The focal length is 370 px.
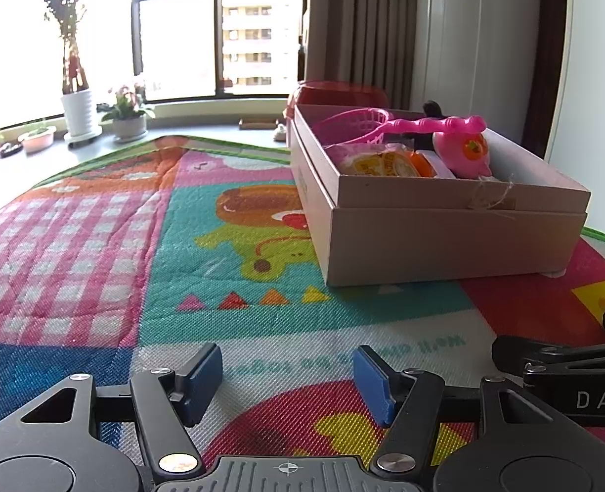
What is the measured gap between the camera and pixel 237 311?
0.636 ft

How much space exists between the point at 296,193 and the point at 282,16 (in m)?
2.831

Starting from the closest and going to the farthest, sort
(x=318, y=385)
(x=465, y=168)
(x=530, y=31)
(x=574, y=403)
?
1. (x=574, y=403)
2. (x=318, y=385)
3. (x=465, y=168)
4. (x=530, y=31)

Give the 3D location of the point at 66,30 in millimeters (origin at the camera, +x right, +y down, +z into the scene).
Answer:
(-1799, -1718, 2072)

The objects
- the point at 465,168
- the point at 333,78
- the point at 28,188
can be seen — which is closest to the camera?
the point at 465,168

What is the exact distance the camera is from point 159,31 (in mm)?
2491

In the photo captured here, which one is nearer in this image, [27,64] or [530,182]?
[530,182]

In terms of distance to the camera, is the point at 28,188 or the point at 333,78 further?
the point at 333,78

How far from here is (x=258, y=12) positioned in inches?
98.29

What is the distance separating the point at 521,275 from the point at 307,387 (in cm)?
17.8

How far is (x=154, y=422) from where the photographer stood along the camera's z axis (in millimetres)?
70

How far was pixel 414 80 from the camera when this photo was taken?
3.050 ft

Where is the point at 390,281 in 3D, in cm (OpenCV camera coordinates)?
(5.3, 2.1, 21.6)

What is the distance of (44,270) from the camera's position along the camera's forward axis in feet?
0.683

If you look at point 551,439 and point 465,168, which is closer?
point 551,439

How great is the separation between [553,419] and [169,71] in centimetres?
324.5

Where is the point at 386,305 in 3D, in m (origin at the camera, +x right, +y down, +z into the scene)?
(0.048, 0.033, 0.203)

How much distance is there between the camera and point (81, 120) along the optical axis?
2.364 meters

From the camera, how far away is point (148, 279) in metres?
0.213

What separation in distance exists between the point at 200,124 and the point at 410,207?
9.335 feet

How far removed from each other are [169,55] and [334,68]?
2223 millimetres

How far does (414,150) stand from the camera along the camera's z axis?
0.291m

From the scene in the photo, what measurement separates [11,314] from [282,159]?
1.009 ft
